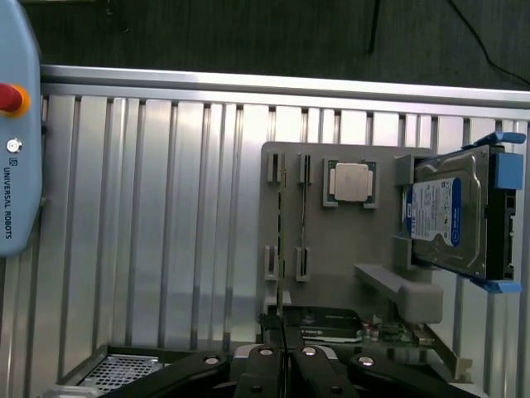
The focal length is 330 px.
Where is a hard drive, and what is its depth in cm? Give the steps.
Pixel: (459, 202)
Endpoints: (455, 271), (465, 149)
Span in pixels = √((465 - 455)² + (271 - 149)²) = 122 px
Physical span ≈ 10.3 cm
Depth = focal length × physical span / span in pixels = 330 × 10.3 / 122 = 27.9 cm
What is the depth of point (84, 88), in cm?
39.3
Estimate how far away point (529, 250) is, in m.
0.396
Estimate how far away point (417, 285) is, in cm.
25.4
